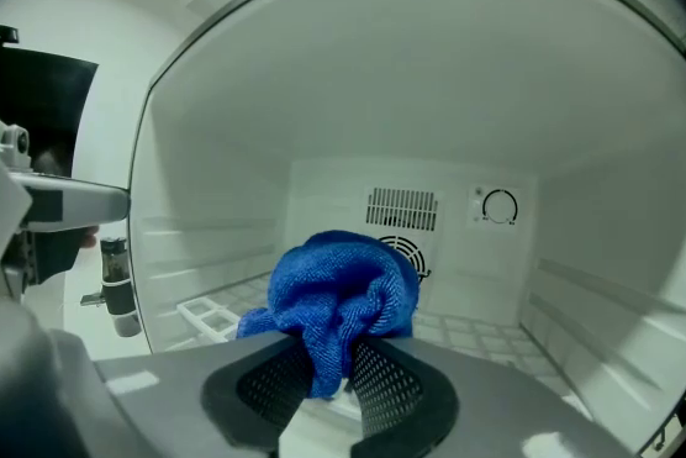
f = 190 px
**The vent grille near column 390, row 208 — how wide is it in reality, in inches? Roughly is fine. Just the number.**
2

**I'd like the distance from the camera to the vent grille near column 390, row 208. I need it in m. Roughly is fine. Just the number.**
0.23

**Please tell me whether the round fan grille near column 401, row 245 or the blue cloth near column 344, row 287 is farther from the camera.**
round fan grille

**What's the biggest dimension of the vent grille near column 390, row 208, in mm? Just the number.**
88

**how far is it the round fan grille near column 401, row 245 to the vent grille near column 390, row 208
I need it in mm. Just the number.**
49

